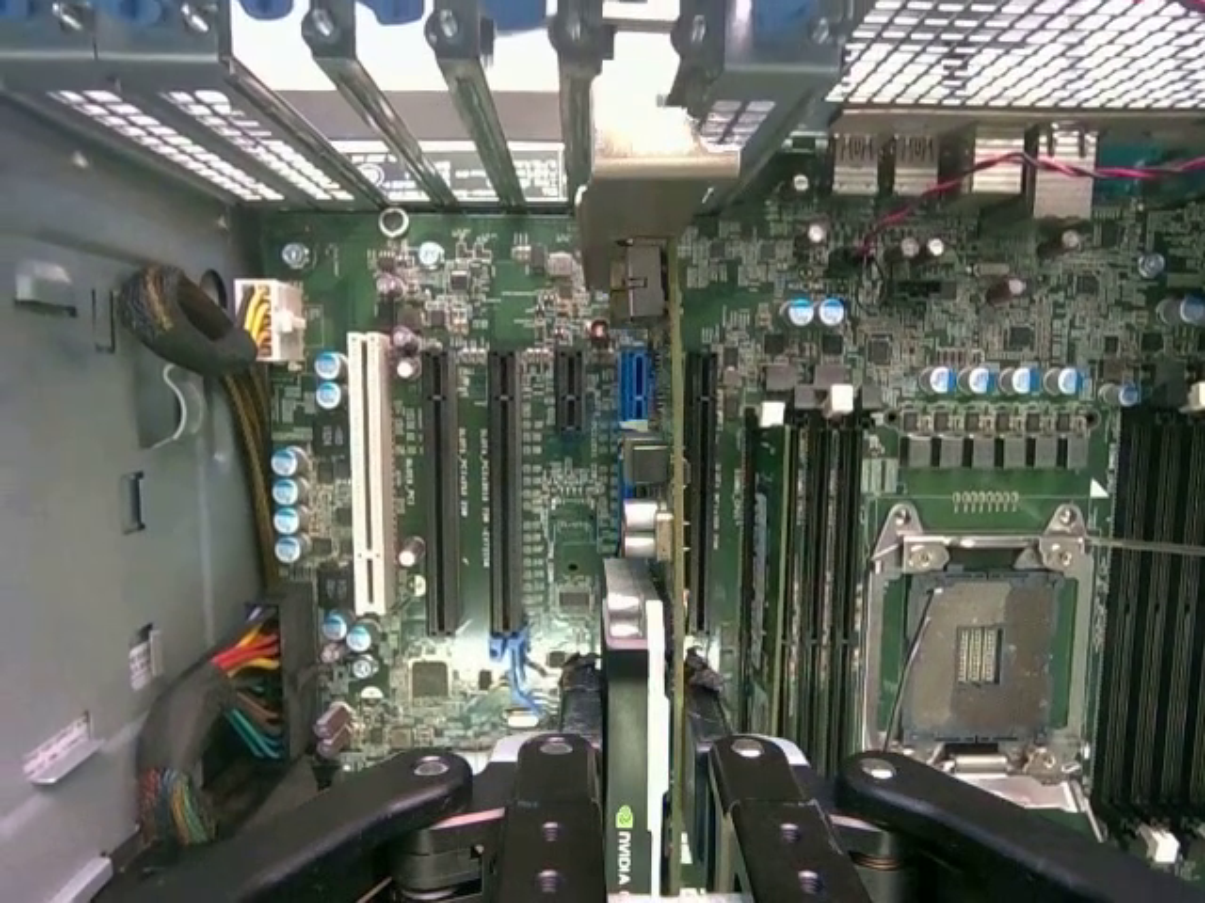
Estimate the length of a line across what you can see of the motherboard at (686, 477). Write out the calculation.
Actual size ~ 26.9 cm
Endpoints: (277, 473), (1113, 482)
Size in pixels = sqrt((1113 - 277)**2 + (482 - 473)**2) = 836 px
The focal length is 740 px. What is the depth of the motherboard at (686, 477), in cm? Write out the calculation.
Distance = focal length * actual size / size in pixels = 740 * 26.9 / 836 = 23.8 cm
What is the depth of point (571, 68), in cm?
12.6
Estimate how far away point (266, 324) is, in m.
0.206
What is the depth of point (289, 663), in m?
0.220
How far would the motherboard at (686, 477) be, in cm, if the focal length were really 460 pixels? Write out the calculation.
Distance = focal length * actual size / size in pixels = 460 * 26.9 / 836 = 14.8 cm
